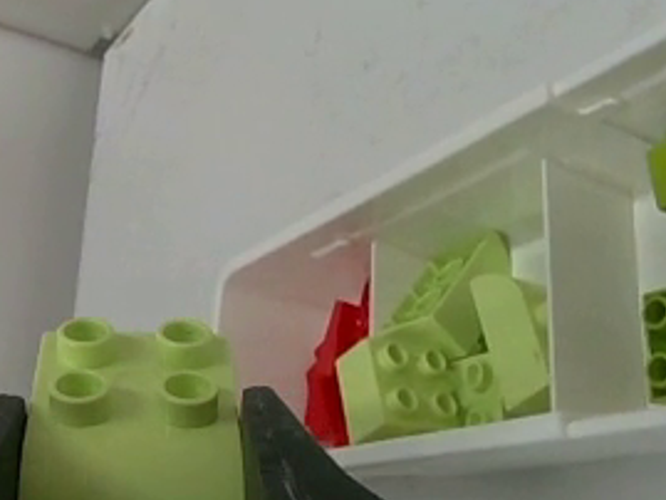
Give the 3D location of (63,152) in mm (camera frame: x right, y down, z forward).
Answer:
(-264, -96, 934)

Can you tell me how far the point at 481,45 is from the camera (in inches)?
16.36

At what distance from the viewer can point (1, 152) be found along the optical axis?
89.7 cm

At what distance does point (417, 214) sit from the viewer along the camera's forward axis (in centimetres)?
35.3

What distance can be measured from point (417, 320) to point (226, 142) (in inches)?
11.82

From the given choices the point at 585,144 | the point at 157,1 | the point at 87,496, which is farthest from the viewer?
the point at 157,1

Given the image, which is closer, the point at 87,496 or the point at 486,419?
the point at 87,496

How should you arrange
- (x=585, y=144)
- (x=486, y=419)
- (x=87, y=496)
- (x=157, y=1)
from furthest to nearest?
(x=157, y=1)
(x=486, y=419)
(x=585, y=144)
(x=87, y=496)

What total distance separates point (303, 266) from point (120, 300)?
34.7 cm

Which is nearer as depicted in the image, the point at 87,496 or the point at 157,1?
the point at 87,496

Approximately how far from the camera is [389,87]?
0.467m

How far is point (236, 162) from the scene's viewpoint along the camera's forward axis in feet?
1.956

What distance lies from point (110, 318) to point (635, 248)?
489mm

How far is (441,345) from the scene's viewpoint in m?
0.342

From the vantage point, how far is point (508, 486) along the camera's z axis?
1.143 feet

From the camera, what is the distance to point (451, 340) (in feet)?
1.112

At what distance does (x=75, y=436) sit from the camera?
0.131 metres

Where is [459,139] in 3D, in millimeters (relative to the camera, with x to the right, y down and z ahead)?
(37, -33, 311)

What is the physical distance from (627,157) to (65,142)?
72.8 centimetres

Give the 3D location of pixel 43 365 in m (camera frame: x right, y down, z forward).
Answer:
(-0.044, 0.018, 0.145)

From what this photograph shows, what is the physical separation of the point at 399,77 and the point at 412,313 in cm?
14.3

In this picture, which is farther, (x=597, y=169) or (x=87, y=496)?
(x=597, y=169)

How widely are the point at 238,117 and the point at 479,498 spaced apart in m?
0.320
